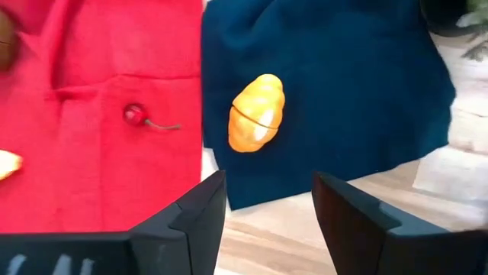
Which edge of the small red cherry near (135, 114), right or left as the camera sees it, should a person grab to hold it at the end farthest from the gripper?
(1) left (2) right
1
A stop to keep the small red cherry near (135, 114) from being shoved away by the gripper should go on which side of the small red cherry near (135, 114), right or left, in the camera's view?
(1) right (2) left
2
